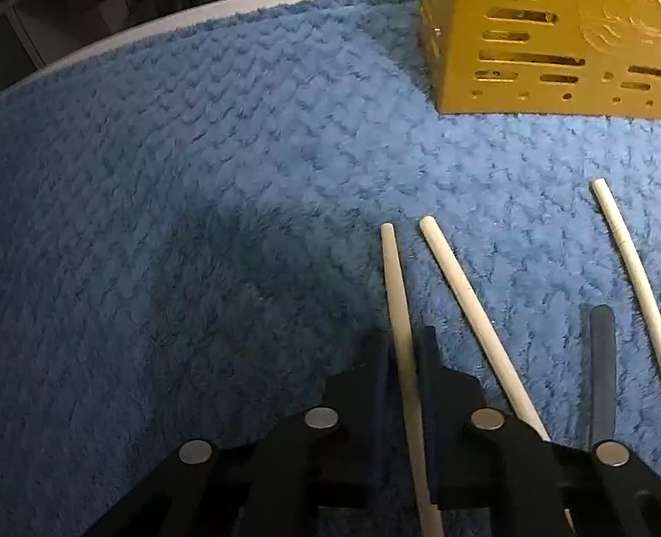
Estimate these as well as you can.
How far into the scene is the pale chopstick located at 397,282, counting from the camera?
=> Approx. 13.2 centimeters.
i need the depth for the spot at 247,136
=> Approx. 17.3 centimeters.
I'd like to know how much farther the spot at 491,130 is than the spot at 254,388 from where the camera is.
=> Approx. 3.3 centimeters.
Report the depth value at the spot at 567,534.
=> Approx. 4.4 centimeters.
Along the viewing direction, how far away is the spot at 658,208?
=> Approx. 13.2 centimeters.
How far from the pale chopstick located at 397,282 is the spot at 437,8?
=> Approx. 11.7 centimeters.
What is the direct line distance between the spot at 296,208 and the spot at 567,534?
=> Approx. 13.5 centimeters.
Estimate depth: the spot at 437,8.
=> Approx. 14.2 centimeters.
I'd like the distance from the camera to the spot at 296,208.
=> Approx. 15.3 centimeters.
